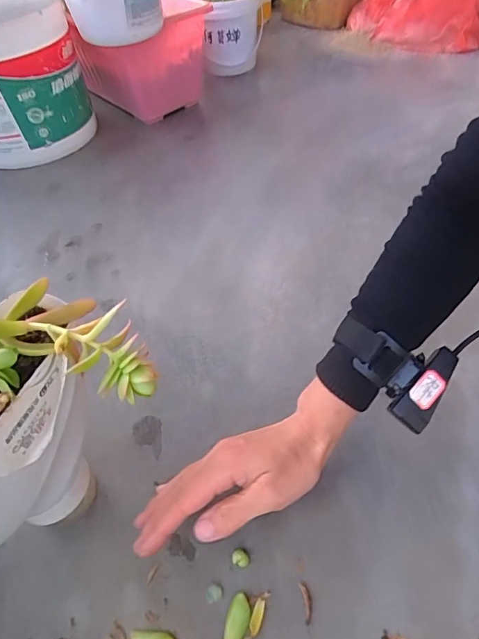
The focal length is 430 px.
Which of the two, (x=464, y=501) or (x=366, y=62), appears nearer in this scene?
(x=464, y=501)

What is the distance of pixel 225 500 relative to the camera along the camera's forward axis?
32.4 centimetres

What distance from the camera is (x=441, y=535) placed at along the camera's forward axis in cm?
34.8

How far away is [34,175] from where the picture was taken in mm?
716

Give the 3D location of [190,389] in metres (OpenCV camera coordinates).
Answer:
(-0.049, 0.069, 0.454)

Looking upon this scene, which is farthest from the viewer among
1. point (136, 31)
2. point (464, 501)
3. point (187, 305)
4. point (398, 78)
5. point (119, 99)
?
point (398, 78)

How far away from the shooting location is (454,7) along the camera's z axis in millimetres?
831

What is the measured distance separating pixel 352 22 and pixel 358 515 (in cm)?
110.9

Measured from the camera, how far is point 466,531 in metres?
0.35

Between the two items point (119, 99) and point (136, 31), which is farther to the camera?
point (119, 99)

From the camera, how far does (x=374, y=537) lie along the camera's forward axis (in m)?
0.35

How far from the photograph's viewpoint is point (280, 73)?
90.7 centimetres

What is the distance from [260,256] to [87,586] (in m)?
0.37

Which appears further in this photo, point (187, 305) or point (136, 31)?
point (136, 31)

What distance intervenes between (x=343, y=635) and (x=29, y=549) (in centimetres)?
25.0

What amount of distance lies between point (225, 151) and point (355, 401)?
529 mm

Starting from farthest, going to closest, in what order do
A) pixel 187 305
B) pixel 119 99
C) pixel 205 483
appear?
pixel 119 99, pixel 187 305, pixel 205 483

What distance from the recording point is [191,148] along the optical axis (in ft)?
2.35

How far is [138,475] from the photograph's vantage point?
0.41 m

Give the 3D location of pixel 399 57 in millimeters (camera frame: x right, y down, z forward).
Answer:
(367, -600, 887)

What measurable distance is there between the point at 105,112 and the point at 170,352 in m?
0.57

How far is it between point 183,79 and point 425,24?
1.910ft

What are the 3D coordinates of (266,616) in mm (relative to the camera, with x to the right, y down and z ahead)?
(21, 210, 334)
